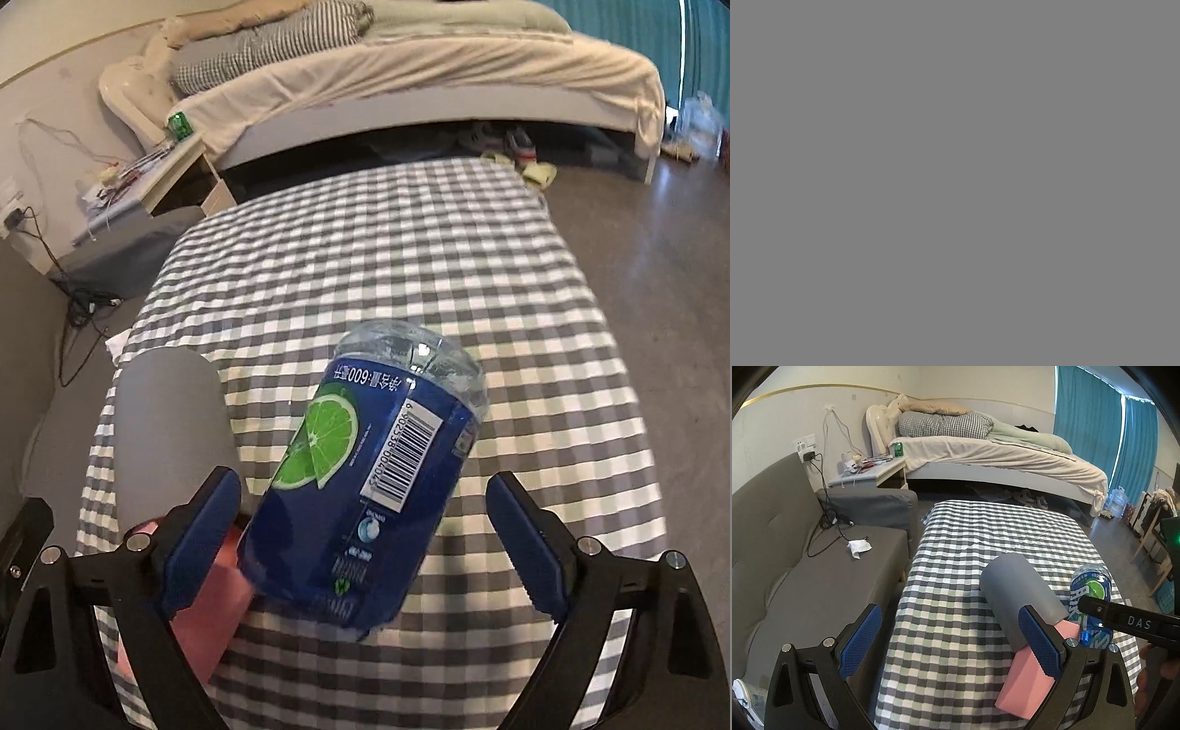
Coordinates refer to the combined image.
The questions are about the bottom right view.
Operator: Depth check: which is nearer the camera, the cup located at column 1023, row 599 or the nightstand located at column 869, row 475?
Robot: The cup, by the look of it.
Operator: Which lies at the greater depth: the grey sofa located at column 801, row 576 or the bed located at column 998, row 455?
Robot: Probably the bed.
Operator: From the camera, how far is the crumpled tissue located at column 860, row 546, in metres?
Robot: The camera is 0.56 metres from the crumpled tissue located at column 860, row 546.
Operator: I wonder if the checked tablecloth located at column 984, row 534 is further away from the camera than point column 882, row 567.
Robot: No.
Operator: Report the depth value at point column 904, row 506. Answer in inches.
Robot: Approximately 26 inches.
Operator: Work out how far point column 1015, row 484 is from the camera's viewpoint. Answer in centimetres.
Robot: That's 122 centimetres.
